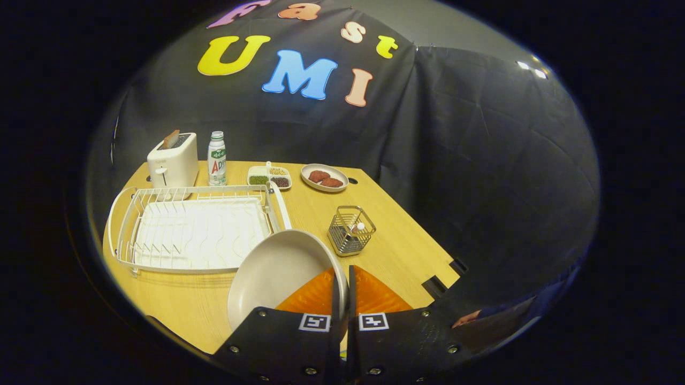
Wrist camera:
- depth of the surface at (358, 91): 83 cm
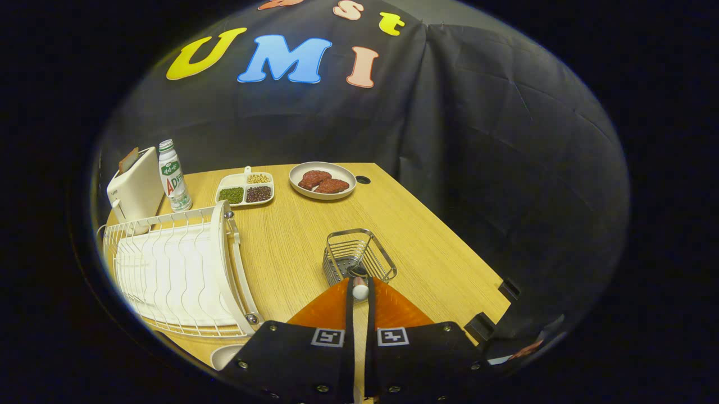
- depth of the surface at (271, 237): 35 cm
